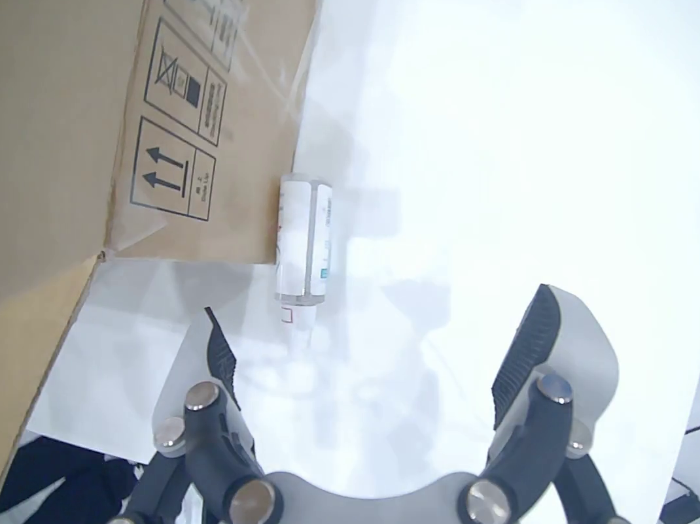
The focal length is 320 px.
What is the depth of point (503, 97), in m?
0.242
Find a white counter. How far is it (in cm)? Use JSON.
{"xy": [532, 127], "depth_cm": 24.2}
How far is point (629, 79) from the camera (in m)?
0.230
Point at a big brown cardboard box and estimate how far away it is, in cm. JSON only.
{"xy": [140, 61], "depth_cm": 10.8}
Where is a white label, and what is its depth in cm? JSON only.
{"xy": [303, 238], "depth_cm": 23.3}
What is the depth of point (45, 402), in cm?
31.4
